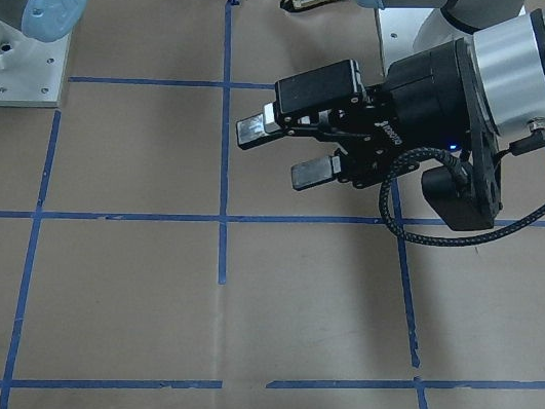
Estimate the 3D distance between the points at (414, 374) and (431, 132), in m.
0.440
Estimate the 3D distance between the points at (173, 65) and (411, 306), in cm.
52.9
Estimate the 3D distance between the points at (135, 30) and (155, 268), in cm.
44.4
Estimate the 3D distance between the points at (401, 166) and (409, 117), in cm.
9.2
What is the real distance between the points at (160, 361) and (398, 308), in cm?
30.6
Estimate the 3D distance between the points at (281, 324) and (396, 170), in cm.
35.3
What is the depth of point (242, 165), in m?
1.012
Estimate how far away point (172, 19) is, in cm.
115.7
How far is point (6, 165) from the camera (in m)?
0.993
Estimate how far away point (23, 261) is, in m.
0.921
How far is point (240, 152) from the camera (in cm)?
102.8
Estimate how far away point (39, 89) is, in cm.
104.9
